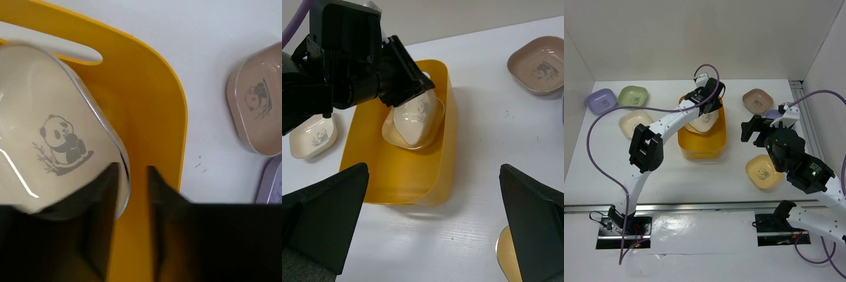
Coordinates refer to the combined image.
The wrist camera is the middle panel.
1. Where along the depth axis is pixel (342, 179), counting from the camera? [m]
Roughly 0.116 metres
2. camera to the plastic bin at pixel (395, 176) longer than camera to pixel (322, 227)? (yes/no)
Yes
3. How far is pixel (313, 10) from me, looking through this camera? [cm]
Roughly 23.3 centimetres
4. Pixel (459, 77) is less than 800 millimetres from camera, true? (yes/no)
Yes
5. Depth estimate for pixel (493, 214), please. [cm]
Roughly 42.2 centimetres
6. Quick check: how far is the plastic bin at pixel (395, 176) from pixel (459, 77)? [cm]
Roughly 30.2 centimetres
